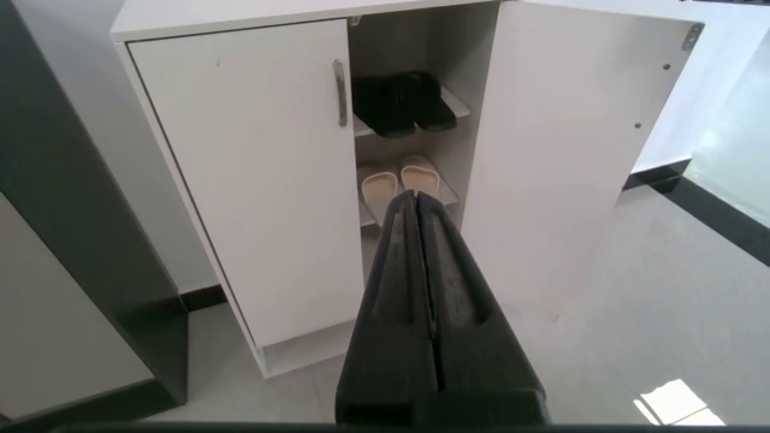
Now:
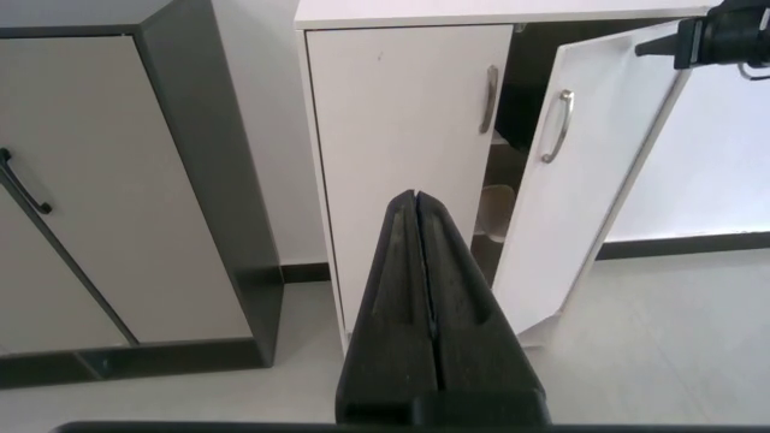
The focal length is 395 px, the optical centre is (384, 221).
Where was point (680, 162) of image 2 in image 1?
hidden
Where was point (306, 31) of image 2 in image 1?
[127, 43]
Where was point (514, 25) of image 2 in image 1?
[348, 19]
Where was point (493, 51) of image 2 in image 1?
[333, 45]
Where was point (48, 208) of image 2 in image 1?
out of view
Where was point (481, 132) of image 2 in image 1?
[342, 126]
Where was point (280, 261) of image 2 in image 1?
[178, 290]
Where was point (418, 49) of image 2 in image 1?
[256, 52]
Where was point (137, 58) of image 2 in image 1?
out of view
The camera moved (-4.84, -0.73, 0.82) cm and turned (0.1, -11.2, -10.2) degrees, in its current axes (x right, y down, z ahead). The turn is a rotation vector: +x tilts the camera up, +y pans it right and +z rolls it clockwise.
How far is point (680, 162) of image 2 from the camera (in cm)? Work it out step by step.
Match in image 1: hidden, so can't triangulate
Depth ≈ 75.9 cm
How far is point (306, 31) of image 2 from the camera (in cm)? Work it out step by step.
Match in image 1: (127, 43)
Lens distortion: small
Corrected for the turn = (127, 43) rotated by (-0.1, 11.2, 10.2) degrees = (256, 27)
Shift in x = 256 - 306 = -50 px
Pixels from centre = 256 - 384 = -128 px
Depth = (focal length · move right - pixels from centre · move ahead) / shift = (395 · (-4.84) - (-128) · 0.82) / (-50) = (-1911.8 - (-104.96)) / (-50) = -1806.84 / (-50) = 36.1 cm
